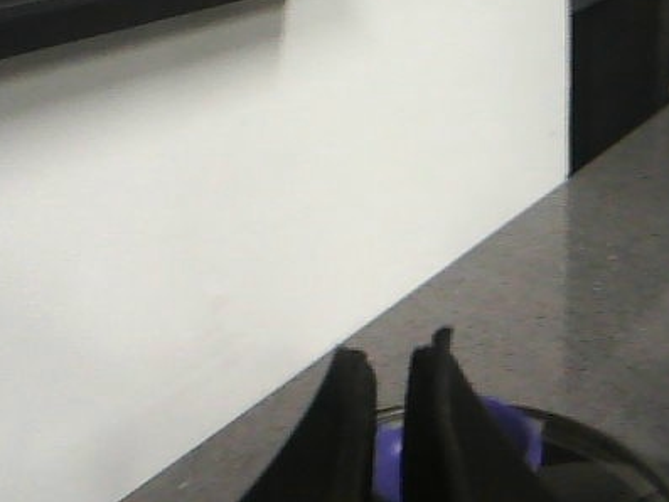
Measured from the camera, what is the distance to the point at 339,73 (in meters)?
0.596

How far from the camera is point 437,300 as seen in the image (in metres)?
0.722

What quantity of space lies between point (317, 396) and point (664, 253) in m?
0.723

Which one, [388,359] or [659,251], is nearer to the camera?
[388,359]

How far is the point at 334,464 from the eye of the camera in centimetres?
8.9

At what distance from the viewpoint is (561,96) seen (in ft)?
2.842

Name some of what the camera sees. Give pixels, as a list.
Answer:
- lid [612,494]

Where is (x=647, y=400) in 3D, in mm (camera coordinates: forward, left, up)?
(590, -222, -105)

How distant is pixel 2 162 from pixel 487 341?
1.277 ft

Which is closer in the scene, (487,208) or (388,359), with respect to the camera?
(388,359)

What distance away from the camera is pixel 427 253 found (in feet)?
2.452

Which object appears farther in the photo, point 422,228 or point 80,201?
point 422,228

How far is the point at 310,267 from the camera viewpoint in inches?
24.81

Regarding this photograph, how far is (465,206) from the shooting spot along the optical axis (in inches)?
30.52

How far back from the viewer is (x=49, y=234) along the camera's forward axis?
460 millimetres

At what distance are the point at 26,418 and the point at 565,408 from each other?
349 mm

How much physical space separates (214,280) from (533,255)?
0.343 meters

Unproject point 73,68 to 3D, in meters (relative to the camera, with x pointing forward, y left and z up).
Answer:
(0.442, 0.137, 0.097)
